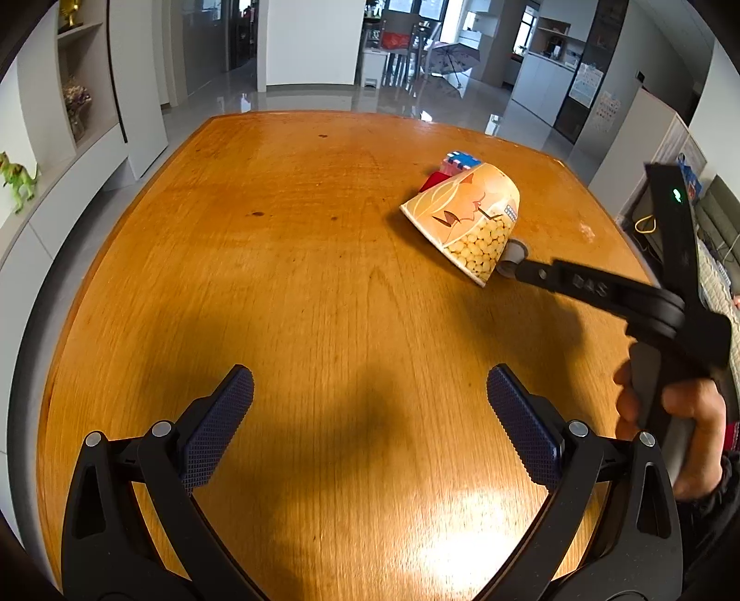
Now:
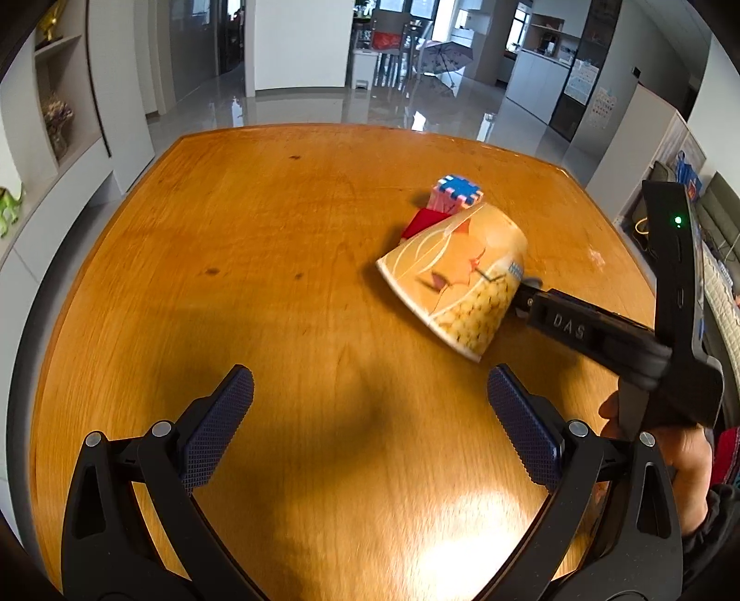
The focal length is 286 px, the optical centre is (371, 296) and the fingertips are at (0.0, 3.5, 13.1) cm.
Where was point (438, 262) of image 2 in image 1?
[449, 204]
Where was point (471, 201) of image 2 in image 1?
[474, 167]
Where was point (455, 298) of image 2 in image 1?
[463, 231]
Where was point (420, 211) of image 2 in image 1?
[433, 174]
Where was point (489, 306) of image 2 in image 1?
[490, 239]
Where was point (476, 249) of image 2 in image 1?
[478, 194]
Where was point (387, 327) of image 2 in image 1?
[408, 256]
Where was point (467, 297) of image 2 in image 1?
[472, 230]
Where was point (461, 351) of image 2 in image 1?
[469, 274]
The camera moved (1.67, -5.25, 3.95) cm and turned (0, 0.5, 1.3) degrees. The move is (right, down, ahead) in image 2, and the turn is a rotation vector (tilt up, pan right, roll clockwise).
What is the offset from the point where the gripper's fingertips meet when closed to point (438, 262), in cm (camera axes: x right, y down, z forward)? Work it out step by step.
Same point in image 1: (449, 204)
Lens distortion: too large to triangulate
Depth ≈ 17.1 cm
Right of the camera = (x - centre x) · depth / focal length = (438 - 371) · 17.1 / 286 = 4.0 cm
Down from the camera = (y - centre y) · depth / focal length = (262 - 296) · 17.1 / 286 = -2.0 cm
Offset = (right, down, depth) - fingertips = (4.0, -2.0, 17.1) - (0.0, 3.5, 13.1) = (4.0, -5.5, 4.0) cm
Between the fingers? no
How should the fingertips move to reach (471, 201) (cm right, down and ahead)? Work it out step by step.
Same point in image 1: (474, 167)
Lens distortion: too large to triangulate
Depth ≈ 23.2 cm
Right of the camera ≈ 8.8 cm
Down from the camera ≈ -8.3 cm
Offset = (right, down, depth) - fingertips = (8.8, -8.3, 23.2) - (0.0, 3.5, 13.1) = (8.8, -11.8, 10.1) cm
Between the fingers? no
